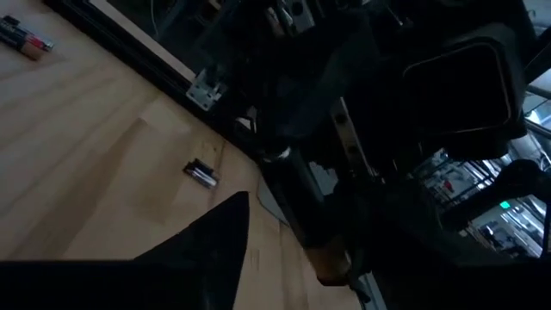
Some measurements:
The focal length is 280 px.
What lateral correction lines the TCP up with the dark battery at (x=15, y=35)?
Left 12.2 in.
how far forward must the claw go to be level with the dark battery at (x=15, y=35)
Roughly 9.7 in.
